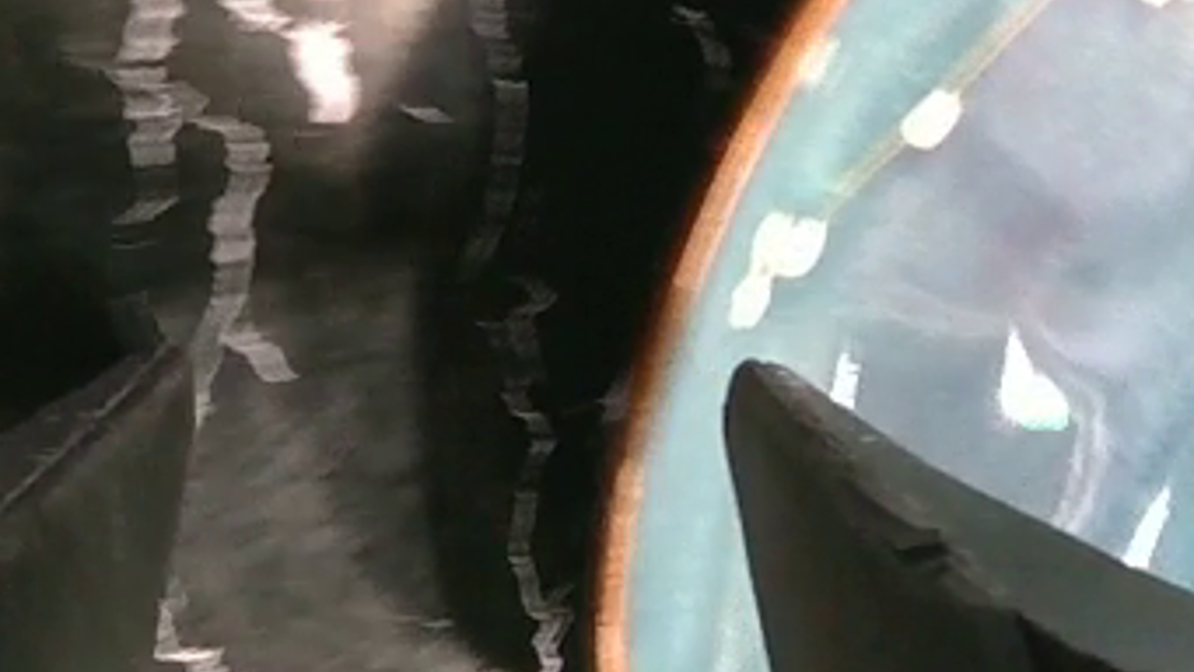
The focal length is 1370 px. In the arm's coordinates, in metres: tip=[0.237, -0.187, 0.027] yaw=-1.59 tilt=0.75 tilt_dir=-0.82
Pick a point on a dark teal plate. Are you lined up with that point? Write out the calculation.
Dark teal plate: pixel (1097, 187)
Where the gripper would land if lowered vertically: (357, 327)
Gap right in the picture ≈ 0.135 m
Gap up in the picture ≈ -0.004 m
Picture right, in the arm's axes = (cos(yaw), sin(yaw)) = (cos(-1.59), sin(-1.59)) = (-0.019, -1.000)
Picture up, in the arm's axes = (-sin(yaw), cos(yaw)) = (1.000, -0.019)
Move = gap right × picture right + gap up × picture up = 0.135 × (-0.019, -1.000) + (-0.004) × (1.000, -0.019) = (-0.007, -0.135) m
Goal = tip + move = (0.237, -0.187) + (-0.007, -0.135) = (0.230, -0.322) m
Distance to move = √((-0.007)² + (-0.135)²) = 0.135 m
Lined up (within 0.02 m)? 0.135 ≥ 0.02, so no
